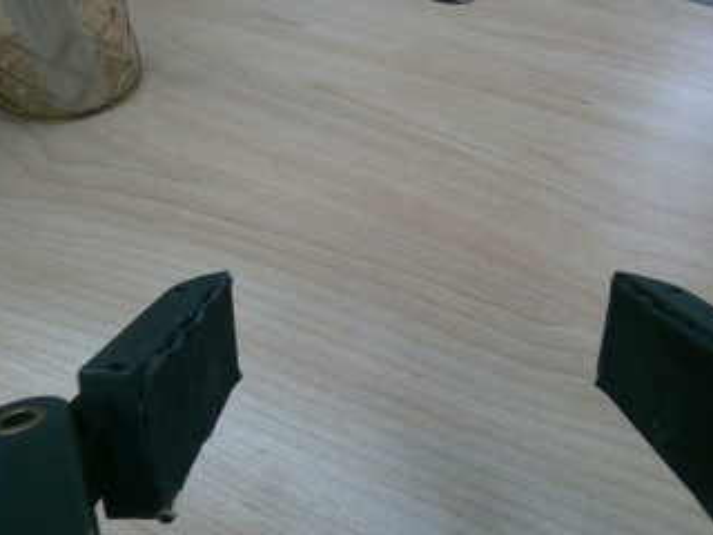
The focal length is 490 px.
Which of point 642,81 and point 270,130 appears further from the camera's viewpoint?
point 642,81

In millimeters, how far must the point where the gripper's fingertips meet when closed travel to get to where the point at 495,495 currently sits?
66

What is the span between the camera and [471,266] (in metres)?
0.185

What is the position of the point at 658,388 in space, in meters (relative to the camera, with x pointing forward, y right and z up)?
(0.079, 0.051, -0.021)

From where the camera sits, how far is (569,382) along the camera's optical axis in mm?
157

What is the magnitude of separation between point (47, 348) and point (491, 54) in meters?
0.268

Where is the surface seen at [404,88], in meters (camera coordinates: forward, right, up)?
(0.258, 0.026, 0.096)

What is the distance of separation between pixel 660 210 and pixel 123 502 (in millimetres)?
227

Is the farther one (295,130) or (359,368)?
(295,130)

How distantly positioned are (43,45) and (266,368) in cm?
16.9

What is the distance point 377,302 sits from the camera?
173 mm

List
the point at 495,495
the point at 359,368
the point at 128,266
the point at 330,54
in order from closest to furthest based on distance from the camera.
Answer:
the point at 495,495 < the point at 359,368 < the point at 128,266 < the point at 330,54

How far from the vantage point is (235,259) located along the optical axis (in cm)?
18.2

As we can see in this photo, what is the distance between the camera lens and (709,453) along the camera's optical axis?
0.069 metres

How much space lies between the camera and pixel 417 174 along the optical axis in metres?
0.216

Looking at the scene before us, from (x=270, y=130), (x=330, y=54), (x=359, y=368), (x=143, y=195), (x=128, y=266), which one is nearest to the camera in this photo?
(x=359, y=368)

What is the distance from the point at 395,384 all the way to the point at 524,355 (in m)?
0.046

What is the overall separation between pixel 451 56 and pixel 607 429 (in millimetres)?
221

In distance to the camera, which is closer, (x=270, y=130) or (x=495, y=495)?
(x=495, y=495)

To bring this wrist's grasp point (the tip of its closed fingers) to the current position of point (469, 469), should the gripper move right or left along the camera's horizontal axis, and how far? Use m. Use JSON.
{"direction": "right", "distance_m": 0.019}

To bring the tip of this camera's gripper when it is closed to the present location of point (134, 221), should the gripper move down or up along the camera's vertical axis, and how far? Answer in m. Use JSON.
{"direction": "up", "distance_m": 0.026}

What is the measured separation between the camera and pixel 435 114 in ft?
0.801

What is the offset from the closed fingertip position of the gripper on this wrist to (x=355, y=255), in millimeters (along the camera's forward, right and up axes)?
(74, -13, 13)

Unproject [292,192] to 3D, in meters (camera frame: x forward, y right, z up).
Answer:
(0.205, -0.026, 0.031)

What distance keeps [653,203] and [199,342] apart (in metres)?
0.210

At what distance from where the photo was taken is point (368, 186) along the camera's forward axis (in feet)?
0.688

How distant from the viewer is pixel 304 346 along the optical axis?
0.529 feet
